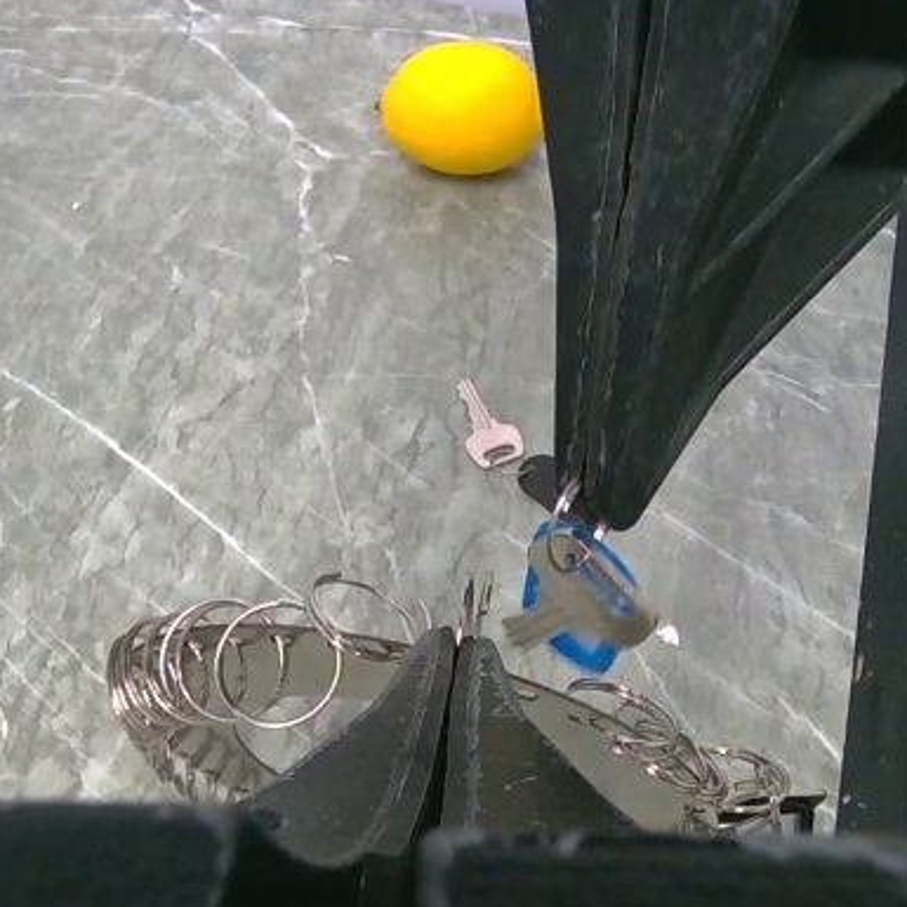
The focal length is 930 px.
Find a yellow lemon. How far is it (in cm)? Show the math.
Location: (462, 100)
Edges: (450, 44), (469, 175)
Span in pixels = √((469 - 450)² + (175 - 44)²) = 132 px
Real span ≈ 6.6 cm
Depth = focal length × real span / span in pixels = 930 × 6.6 / 132 = 46.5 cm
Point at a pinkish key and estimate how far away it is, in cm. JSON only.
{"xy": [493, 446], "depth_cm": 41.4}
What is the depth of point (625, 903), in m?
0.032
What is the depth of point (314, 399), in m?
0.429
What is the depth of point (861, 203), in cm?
14.9
